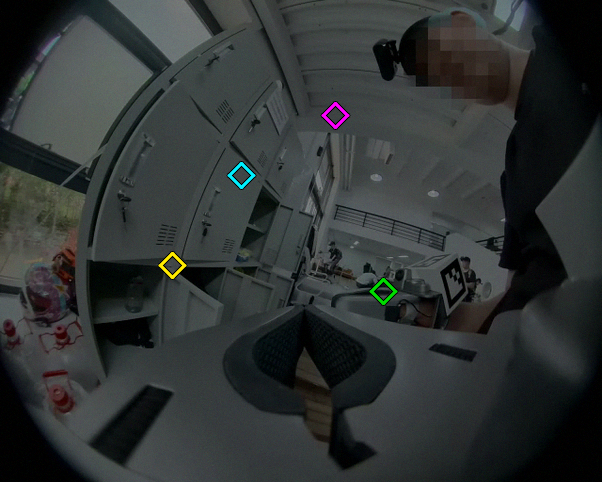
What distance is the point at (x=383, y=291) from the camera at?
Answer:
19.5 cm
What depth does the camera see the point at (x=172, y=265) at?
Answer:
37.1 cm
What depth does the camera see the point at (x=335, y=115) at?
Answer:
145.8 cm
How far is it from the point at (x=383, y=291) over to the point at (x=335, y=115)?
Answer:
211.9 cm
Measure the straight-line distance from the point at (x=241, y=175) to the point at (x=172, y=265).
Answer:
43.7 cm
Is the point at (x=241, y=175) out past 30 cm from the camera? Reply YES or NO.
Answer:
YES
